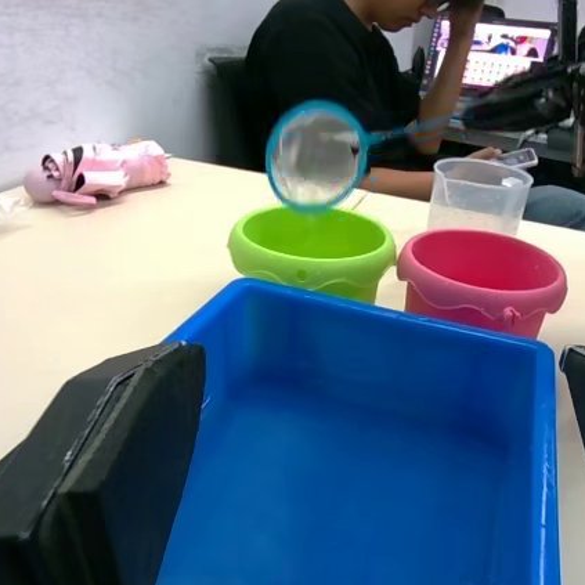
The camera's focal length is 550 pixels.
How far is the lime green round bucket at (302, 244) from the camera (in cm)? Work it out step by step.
True size ≈ 11.9 cm
Opposite edges: (232, 229), (392, 264)
Apparent size = √((392 − 232)² + (264 − 229)²) = 164 px
Depth = focal length × true size ÷ apparent size = 550 × 11.9 ÷ 164 = 39.9 cm
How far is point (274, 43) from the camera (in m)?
0.946
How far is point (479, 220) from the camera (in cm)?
55.4
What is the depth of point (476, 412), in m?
0.338
